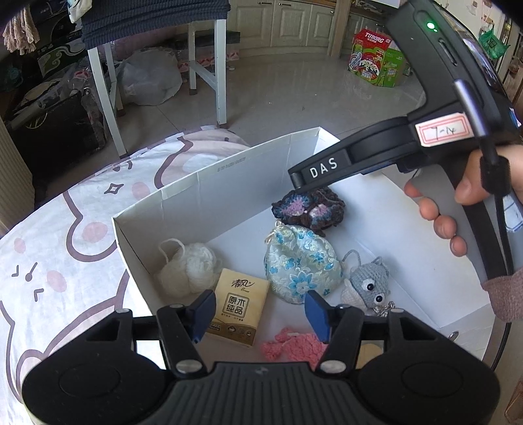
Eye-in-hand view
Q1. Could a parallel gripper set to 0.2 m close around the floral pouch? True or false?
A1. True.

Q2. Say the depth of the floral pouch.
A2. 0.271 m.

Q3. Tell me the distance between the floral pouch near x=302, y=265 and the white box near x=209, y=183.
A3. 0.135 m.

